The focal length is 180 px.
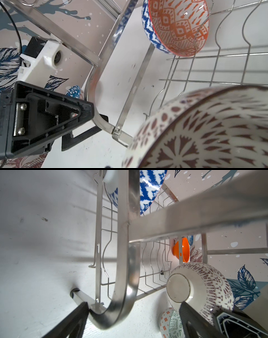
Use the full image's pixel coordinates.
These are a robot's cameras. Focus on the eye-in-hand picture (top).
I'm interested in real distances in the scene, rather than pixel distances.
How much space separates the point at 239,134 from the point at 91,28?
2.140 feet

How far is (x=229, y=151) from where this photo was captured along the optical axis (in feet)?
0.434

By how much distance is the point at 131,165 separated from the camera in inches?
2.77

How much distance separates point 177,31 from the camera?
30.2 cm

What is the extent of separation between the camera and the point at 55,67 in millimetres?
243

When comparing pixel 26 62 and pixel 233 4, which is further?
pixel 233 4

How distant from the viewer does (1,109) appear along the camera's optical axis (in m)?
0.177

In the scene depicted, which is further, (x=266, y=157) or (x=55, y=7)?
(x=55, y=7)

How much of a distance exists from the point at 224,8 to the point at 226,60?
11.5cm

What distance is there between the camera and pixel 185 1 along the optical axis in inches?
11.48

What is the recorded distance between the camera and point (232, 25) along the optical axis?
310 millimetres

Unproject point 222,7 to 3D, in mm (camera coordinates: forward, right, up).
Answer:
(343, 166, 137)

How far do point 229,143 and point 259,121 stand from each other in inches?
0.98

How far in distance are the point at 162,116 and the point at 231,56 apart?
253mm

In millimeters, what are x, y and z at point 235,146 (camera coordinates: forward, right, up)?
(130, 69, -39)

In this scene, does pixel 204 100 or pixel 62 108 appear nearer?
pixel 204 100

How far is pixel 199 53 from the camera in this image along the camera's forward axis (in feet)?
1.081
